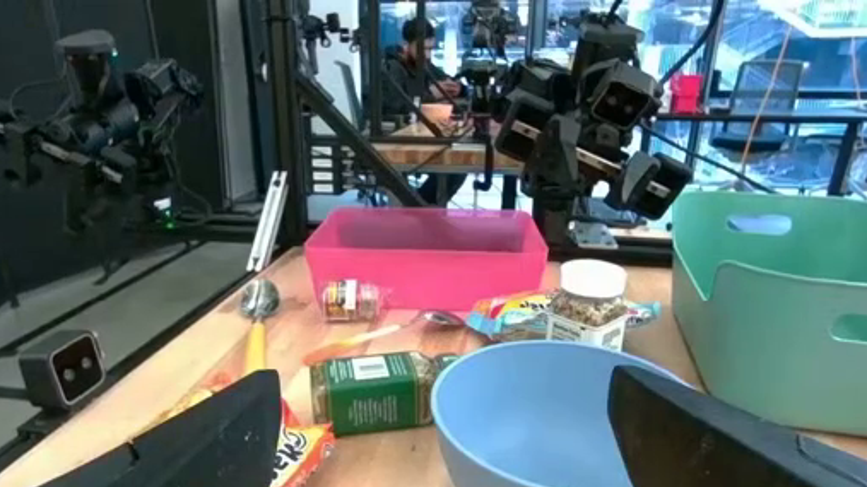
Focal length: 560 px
Operator: What is the lateral distance, with direction, from the gripper tips to the blue bowl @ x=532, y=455?
Robot: 0.070 metres to the right
Operator: How far does the arm still need to advance before the fingertips are even with the blue bowl?
Robot: 0.203 metres
Operator: Is the gripper's aim off the pink bin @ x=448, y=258 by no more than 0.05 metres?
Robot: no
Operator: How far ahead, along the approach direction, is the pink bin from the gripper fingers?
Robot: 0.438 metres
Operator: What vertical correction in the tool frame aligns the tool tip with the blue bowl?
Robot: 0.159 metres down
